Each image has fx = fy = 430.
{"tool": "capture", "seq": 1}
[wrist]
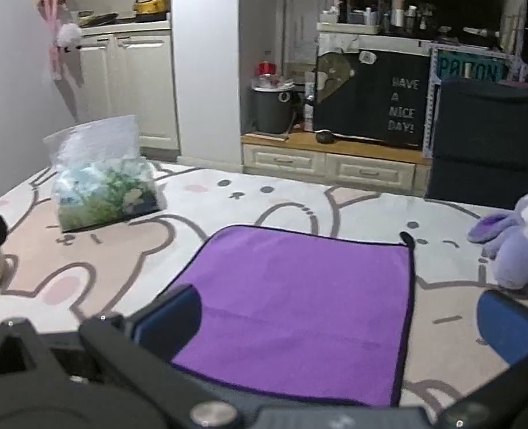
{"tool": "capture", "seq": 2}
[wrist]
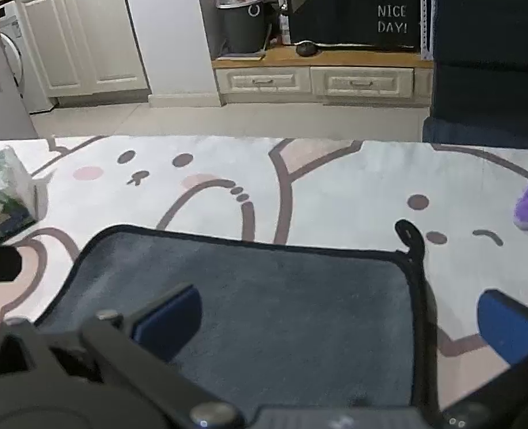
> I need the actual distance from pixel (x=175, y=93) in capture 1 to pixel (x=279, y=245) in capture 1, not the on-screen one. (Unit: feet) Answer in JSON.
{"answer_ft": 7.0}
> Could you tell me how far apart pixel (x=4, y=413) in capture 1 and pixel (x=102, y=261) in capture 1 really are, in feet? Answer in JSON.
{"answer_ft": 1.9}
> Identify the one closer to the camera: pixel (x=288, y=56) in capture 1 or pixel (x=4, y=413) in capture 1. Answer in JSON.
{"answer": "pixel (x=4, y=413) in capture 1"}
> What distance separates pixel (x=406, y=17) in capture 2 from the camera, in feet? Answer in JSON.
{"answer_ft": 5.6}
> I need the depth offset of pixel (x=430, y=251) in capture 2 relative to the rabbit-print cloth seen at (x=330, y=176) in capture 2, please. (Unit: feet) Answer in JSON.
{"answer_ft": -0.3}
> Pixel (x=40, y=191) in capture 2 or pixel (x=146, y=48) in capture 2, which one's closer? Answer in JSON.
{"answer": "pixel (x=40, y=191) in capture 2"}
